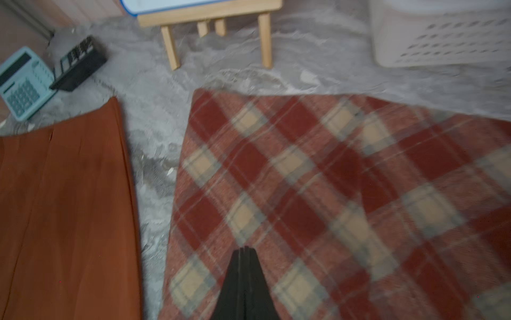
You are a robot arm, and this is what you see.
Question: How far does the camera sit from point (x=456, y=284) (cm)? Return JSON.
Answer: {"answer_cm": 17.1}

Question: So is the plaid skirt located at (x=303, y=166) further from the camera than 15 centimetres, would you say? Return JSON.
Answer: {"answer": true}

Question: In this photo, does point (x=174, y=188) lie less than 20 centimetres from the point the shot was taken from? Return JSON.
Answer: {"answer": false}

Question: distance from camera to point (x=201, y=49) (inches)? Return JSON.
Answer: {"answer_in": 14.4}

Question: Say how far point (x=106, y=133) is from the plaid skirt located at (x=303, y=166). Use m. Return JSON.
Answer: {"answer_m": 0.358}

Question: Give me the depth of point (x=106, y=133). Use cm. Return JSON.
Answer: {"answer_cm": 33.6}

